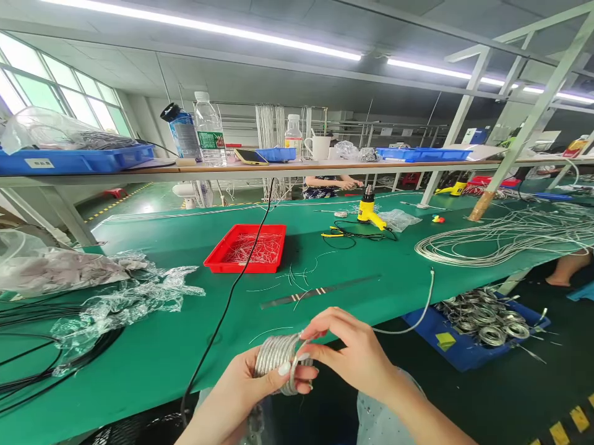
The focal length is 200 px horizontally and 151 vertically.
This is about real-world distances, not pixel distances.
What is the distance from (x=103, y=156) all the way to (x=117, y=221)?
977 mm

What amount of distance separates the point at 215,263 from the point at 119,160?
450 millimetres

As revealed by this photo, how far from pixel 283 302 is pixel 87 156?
62.9cm

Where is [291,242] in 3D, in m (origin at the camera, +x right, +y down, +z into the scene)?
(-0.027, 0.122, 0.908)

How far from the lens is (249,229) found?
0.94 metres

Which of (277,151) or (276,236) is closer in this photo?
(277,151)

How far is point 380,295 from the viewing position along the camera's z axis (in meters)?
0.58

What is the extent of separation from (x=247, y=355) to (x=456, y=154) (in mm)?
1181

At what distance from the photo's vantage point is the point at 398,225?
109.2cm

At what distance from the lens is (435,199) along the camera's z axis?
191.9 cm

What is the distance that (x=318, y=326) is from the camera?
22.9 cm

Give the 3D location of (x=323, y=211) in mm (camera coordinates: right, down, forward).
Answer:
(175, -93, 1290)

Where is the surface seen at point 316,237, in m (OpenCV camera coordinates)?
(0.096, 0.092, 0.955)

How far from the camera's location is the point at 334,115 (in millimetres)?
6442

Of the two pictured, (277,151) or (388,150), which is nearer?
(277,151)

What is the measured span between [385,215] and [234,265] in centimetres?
96.9

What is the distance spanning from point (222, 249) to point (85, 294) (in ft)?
1.31

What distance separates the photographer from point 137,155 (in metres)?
0.58

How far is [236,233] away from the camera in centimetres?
90.8

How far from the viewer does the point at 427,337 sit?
3.566 feet

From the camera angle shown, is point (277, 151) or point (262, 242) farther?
point (262, 242)
